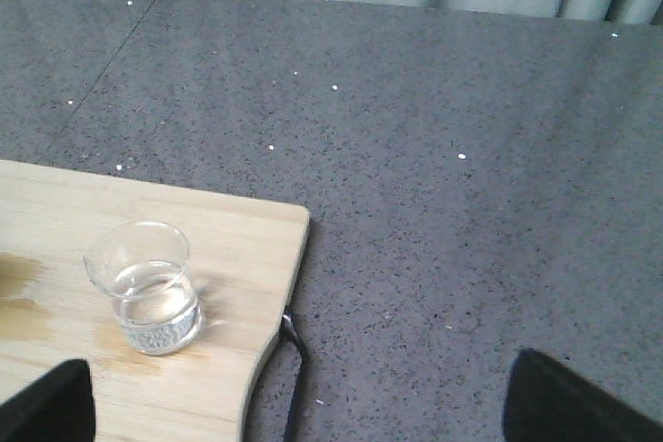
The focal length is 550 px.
With respect to the gripper, is the wooden cutting board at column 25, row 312 located on the left or on the right?
left
Ignoring left-right and up-down, how far ahead of the fingers along the gripper's pointing direction is the wooden cutting board?
approx. 193 mm
